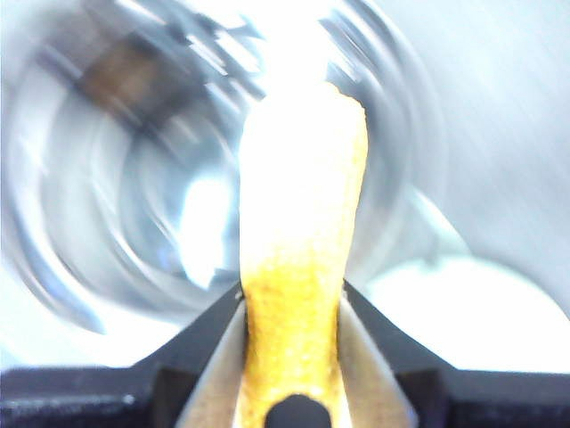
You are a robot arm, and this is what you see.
Which is closer: the spot at pixel x=204, y=414, the spot at pixel x=212, y=152? -> the spot at pixel x=204, y=414
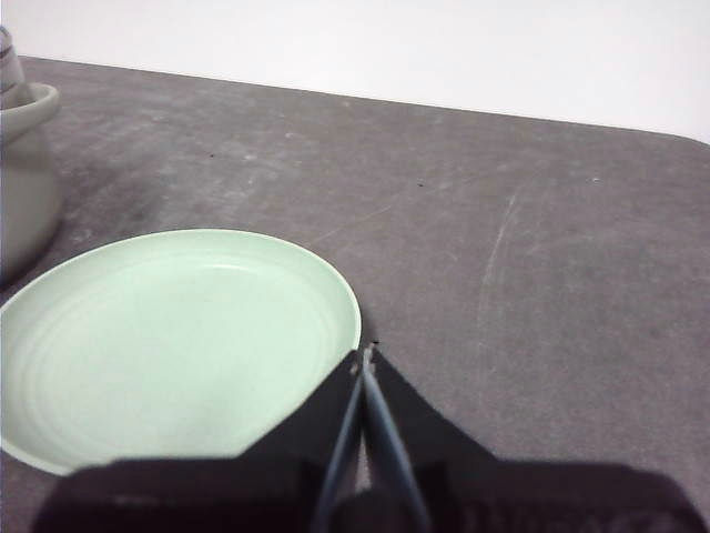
Which is closer: the spot at pixel x=40, y=483, the spot at pixel x=389, y=411? -> the spot at pixel x=389, y=411
